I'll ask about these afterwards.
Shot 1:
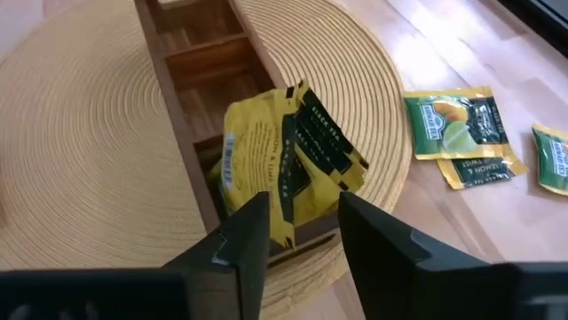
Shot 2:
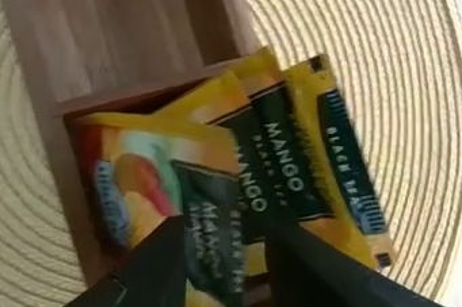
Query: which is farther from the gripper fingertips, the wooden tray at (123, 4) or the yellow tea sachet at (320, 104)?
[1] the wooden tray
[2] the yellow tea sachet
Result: [1]
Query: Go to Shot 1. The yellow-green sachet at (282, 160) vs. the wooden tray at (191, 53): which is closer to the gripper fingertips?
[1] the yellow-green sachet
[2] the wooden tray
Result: [1]
